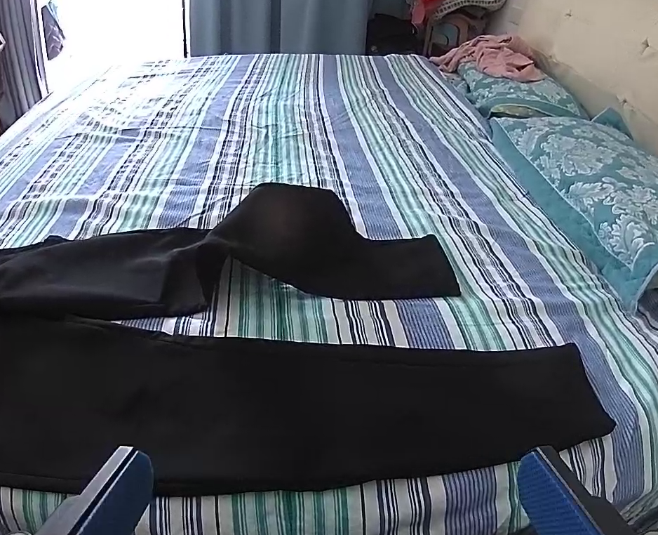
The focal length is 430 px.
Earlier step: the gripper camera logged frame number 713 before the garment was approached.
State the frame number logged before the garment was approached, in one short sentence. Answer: The logged frame number was 713.
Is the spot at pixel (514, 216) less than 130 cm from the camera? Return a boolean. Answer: True
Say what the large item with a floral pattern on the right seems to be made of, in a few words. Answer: Soft quilted fabric
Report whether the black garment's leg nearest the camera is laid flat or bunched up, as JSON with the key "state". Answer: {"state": "laid flat"}
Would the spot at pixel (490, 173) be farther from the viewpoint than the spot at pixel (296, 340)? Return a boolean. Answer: True
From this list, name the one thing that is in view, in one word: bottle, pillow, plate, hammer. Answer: Pillow
